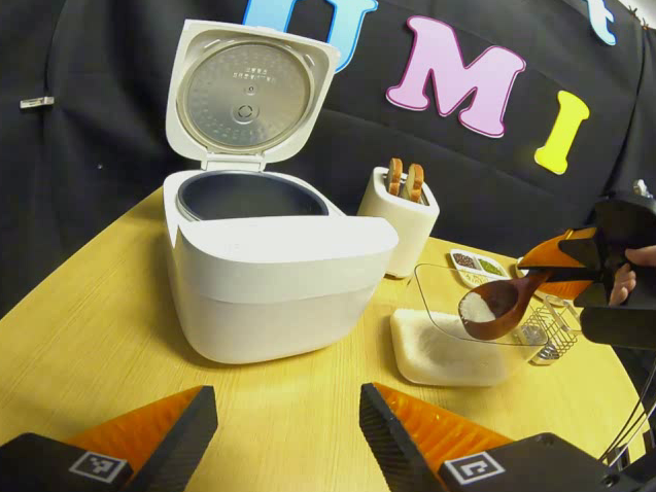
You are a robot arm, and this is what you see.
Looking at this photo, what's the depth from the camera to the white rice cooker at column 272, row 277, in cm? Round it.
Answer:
27 centimeters.
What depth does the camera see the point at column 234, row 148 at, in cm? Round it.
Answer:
48 centimeters.
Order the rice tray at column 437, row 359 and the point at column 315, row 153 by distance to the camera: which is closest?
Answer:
The rice tray at column 437, row 359.
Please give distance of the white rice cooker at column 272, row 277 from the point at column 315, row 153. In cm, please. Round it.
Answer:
57 centimeters.
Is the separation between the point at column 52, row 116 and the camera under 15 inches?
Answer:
Nope.
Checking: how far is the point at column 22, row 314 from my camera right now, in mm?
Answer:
285 millimeters.
